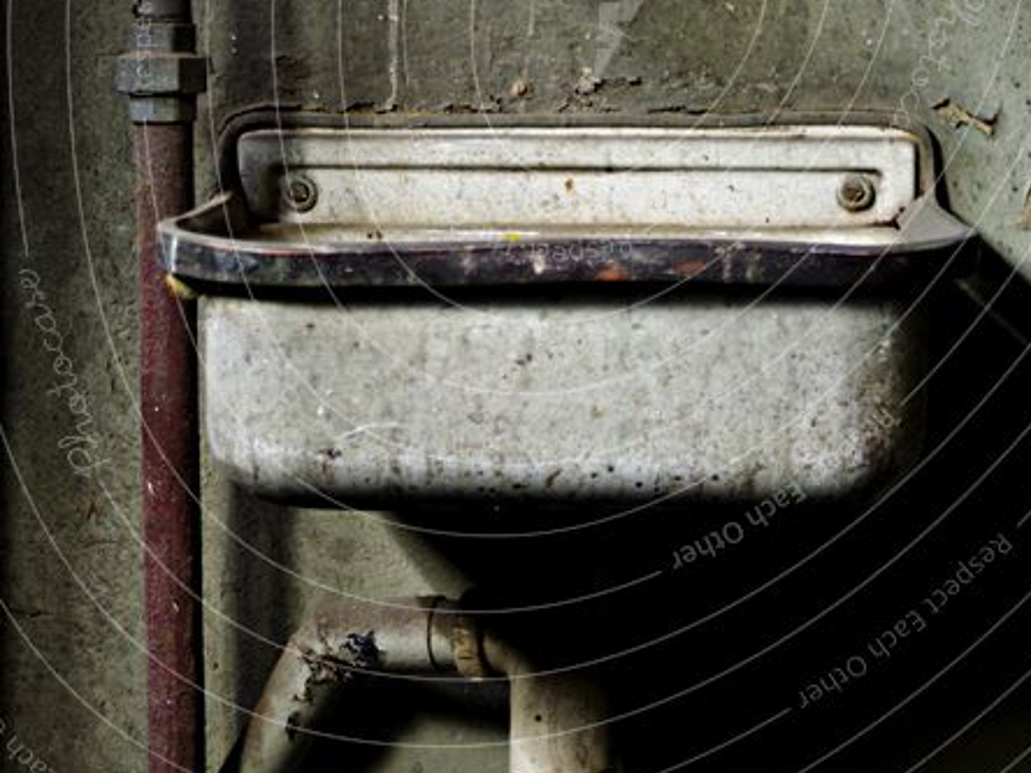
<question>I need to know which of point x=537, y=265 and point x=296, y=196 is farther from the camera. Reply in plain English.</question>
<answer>Point x=296, y=196 is more distant.</answer>
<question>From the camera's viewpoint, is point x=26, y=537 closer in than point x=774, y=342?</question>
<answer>Nope</answer>
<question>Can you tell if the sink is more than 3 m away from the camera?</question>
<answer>Nope</answer>
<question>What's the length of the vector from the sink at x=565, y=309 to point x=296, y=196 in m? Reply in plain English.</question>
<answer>About 0.32 m.</answer>
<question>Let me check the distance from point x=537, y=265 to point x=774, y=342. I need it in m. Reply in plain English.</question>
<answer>~0.14 m</answer>
